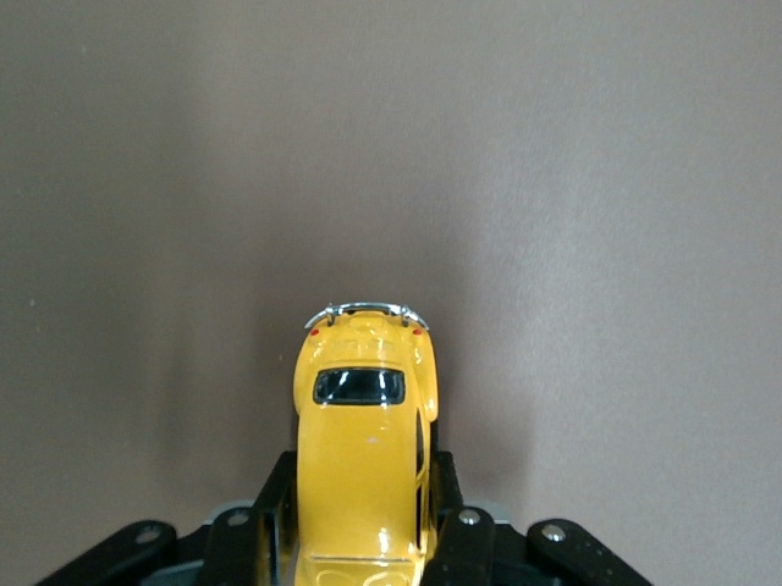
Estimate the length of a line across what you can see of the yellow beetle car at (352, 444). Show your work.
Real span ≈ 3.7 cm
Opposite edges: (298, 444), (430, 444)
Apparent span = 430 − 298 = 132 px
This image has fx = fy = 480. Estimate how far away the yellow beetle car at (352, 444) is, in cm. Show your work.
Depth = focal length × real span / apparent span = 480 × 3.7 / 132 = 13.5 cm
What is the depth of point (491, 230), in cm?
15.8
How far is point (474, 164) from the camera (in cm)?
15.8
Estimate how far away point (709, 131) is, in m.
0.152
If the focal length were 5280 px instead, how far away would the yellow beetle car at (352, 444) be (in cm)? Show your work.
Depth = focal length × real span / apparent span = 5280 × 3.7 / 132 = 148.0 cm
